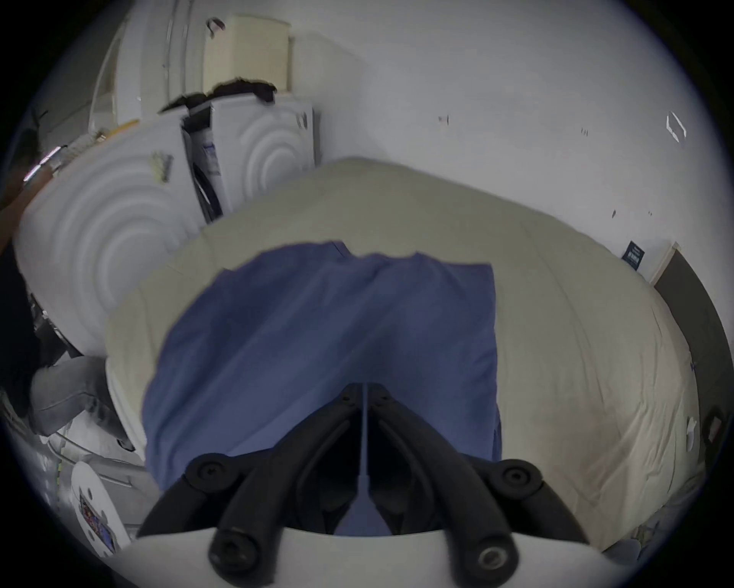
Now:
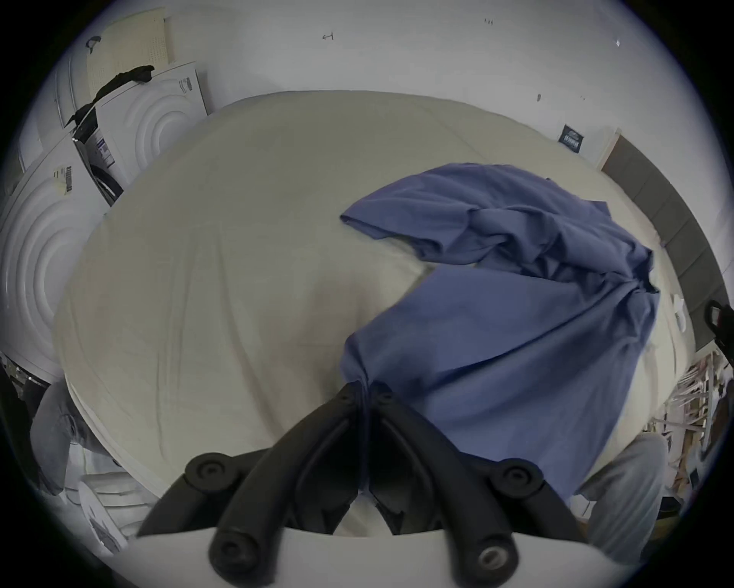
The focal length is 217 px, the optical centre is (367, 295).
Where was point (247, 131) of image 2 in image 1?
[377, 215]
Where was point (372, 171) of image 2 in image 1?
[507, 331]
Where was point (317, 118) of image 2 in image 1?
[447, 228]
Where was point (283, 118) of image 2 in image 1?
[411, 212]
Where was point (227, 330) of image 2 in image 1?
hidden
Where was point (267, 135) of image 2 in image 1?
[403, 236]
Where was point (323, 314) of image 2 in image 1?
hidden
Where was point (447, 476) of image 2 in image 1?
on the gripper
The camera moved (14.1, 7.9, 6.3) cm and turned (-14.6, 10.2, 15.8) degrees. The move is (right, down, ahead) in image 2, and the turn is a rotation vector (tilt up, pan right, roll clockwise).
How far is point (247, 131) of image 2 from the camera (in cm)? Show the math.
In image 1: (377, 215)
Lens distortion: too large to triangulate
Depth by eye ≈ 33.4 cm
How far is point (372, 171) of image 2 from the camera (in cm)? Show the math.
In image 1: (507, 331)
Lens distortion: too large to triangulate
Depth by eye ≈ 23.3 cm
